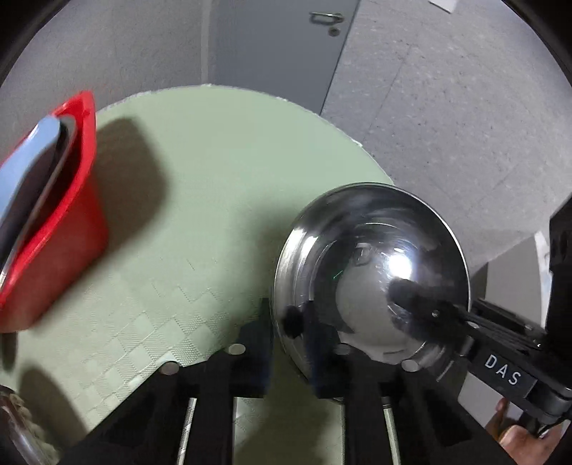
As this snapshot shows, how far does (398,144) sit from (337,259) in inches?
32.63

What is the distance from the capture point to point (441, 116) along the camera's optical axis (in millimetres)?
537

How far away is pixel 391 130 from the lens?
2.389 ft

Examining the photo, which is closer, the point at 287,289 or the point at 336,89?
the point at 287,289

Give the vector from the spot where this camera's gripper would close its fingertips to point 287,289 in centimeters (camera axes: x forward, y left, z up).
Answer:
(0.1, 0.0, 0.6)

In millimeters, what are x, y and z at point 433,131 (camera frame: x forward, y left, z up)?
(605, -532, 403)

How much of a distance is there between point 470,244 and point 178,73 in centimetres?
174.9

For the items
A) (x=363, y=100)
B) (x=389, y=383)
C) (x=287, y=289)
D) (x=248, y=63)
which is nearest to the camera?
(x=389, y=383)

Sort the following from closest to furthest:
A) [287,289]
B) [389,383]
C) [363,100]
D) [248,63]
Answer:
[389,383], [287,289], [363,100], [248,63]

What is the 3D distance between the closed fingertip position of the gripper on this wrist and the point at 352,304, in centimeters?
5.3

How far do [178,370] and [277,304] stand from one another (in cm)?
6.9

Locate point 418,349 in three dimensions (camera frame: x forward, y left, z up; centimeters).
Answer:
(13.2, -10.0, -8.1)

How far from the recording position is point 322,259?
0.154 metres

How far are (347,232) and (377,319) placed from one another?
0.069m

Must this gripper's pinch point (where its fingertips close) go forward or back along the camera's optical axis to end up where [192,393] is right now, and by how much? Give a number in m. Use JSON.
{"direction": "back", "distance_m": 0.068}

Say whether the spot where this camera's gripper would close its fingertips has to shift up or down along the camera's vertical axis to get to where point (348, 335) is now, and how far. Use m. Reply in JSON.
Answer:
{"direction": "down", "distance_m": 0.031}

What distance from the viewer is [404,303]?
14.7 cm

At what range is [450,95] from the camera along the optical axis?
455 mm

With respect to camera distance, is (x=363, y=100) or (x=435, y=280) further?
(x=363, y=100)

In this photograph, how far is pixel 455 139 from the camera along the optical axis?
1.817 ft

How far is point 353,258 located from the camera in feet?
0.526

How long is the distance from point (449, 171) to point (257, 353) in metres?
0.917

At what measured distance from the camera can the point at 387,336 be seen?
0.143m

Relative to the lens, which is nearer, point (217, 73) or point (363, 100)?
point (363, 100)

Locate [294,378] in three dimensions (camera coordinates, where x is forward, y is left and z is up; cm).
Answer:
(13.4, -0.5, -9.5)

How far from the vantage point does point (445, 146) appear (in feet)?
1.989

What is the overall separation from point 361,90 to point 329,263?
860 mm
